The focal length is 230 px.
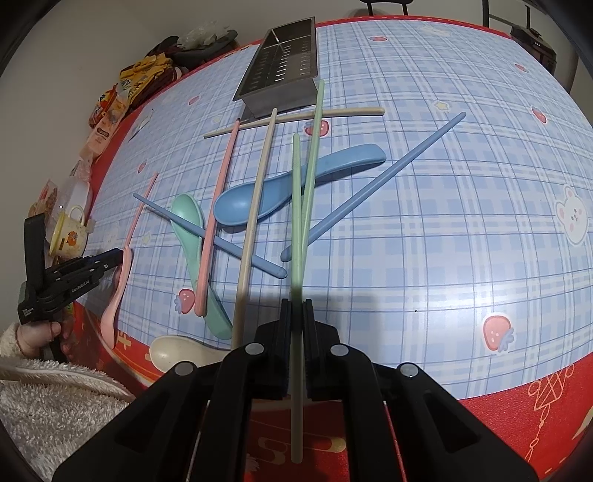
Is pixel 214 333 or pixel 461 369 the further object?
pixel 214 333

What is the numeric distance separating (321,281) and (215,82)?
431 mm

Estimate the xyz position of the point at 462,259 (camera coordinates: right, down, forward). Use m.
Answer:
(0.114, 0.009, 0.125)

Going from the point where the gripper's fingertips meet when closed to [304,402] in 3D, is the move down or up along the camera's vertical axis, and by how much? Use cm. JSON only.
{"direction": "down", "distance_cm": 7.1}

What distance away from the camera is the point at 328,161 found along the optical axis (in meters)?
0.162

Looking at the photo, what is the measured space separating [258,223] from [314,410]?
153 mm

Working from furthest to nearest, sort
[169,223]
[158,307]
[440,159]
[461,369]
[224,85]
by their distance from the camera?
[224,85] → [169,223] → [158,307] → [440,159] → [461,369]

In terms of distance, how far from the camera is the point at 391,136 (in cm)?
17.2

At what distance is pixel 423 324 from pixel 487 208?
0.101 meters

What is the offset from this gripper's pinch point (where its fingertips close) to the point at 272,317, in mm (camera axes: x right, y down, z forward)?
(-17, 15, 31)

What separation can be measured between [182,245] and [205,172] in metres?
0.094

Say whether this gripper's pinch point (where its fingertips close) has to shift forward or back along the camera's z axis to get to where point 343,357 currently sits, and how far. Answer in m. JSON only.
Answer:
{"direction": "back", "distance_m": 0.057}

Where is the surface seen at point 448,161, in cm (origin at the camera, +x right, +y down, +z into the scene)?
(12.6, -7.0, 14.7)

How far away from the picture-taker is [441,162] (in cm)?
14.9

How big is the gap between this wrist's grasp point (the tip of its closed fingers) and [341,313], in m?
0.034

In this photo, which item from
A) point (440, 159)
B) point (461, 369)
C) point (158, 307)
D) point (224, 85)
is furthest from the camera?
point (224, 85)

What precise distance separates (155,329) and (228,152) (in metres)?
0.204

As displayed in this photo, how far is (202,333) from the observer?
0.578 ft

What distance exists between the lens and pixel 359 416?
0.046 m

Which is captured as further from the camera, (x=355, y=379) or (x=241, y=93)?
(x=241, y=93)

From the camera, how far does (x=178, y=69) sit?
2.102ft

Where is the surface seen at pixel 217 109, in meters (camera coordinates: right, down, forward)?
(-0.119, -0.209, 0.289)

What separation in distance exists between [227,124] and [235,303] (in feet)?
0.765

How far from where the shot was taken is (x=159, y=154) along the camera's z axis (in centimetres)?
31.2

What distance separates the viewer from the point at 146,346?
0.643 feet

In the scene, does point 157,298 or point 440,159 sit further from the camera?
point 157,298

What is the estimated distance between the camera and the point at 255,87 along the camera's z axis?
0.738ft
